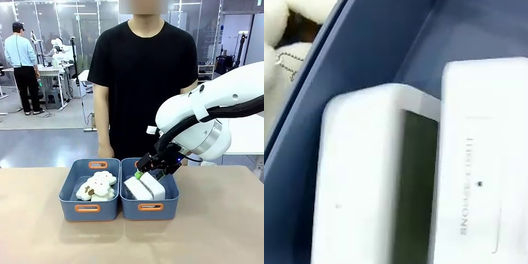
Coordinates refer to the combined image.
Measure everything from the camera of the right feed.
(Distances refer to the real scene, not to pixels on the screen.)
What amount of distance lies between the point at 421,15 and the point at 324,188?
0.144 m

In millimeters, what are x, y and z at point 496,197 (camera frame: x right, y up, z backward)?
(48, -30, -179)

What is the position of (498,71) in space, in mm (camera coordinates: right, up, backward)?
(51, 31, -188)

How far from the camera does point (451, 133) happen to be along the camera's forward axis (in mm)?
190

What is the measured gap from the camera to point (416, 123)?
0.687 ft

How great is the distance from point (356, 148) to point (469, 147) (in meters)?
0.060

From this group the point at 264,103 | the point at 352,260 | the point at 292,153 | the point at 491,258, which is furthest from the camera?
the point at 264,103

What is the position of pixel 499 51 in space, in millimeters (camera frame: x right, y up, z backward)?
(73, 58, -265)

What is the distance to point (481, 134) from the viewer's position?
0.185 meters

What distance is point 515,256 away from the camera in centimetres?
17.1

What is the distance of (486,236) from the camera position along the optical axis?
0.580ft

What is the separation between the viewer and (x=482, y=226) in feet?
0.585

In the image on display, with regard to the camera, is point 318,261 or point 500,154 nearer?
point 500,154

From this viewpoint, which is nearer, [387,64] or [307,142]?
[307,142]

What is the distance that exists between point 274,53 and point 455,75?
125 millimetres

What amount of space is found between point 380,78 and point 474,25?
7.9cm

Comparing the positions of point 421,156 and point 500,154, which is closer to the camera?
point 500,154

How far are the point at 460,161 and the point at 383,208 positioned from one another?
46 mm

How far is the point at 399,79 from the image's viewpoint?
28.2 cm

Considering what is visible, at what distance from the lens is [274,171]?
20.9cm

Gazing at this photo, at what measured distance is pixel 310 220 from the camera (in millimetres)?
259

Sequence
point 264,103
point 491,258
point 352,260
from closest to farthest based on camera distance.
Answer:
point 491,258, point 352,260, point 264,103

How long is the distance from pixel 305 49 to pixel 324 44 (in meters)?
0.070
